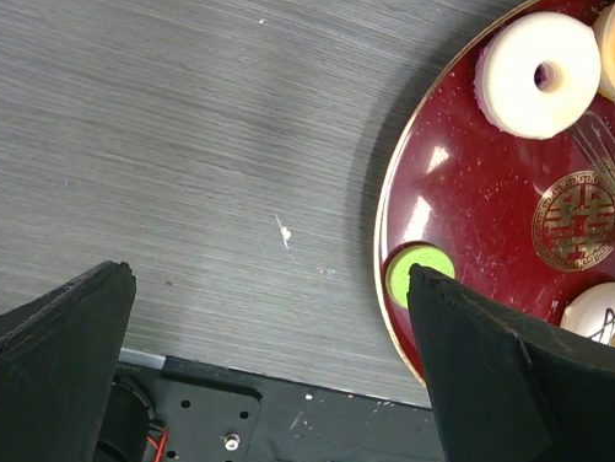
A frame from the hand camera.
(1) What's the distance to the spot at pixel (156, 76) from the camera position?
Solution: About 26.6 cm from the camera.
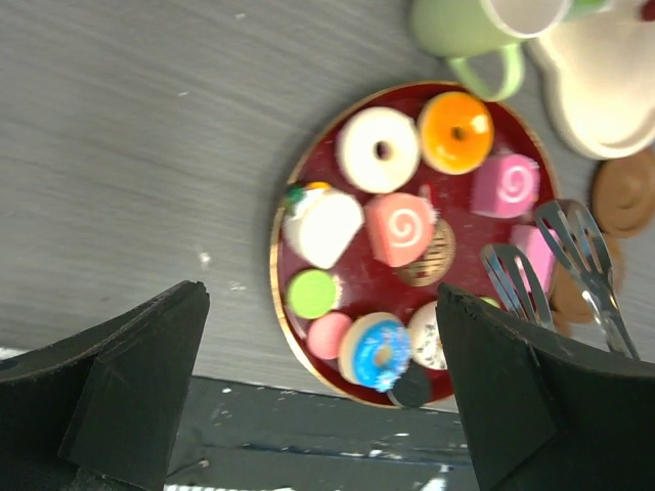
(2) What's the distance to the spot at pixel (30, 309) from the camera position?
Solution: About 28.9 cm from the camera.
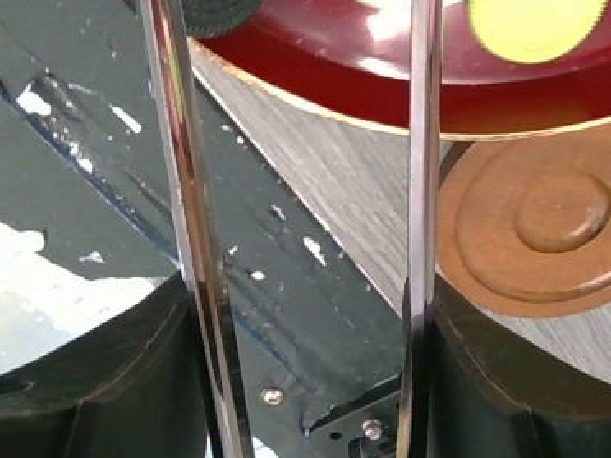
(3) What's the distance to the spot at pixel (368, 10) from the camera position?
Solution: About 21.3 cm from the camera.
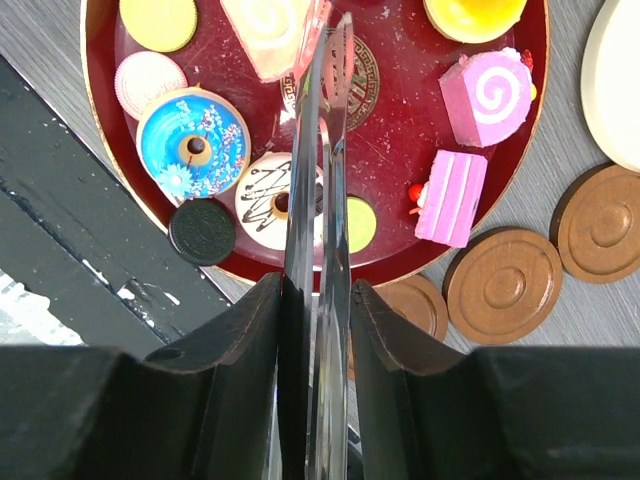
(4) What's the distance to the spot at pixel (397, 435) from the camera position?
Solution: About 6.0 cm from the camera.
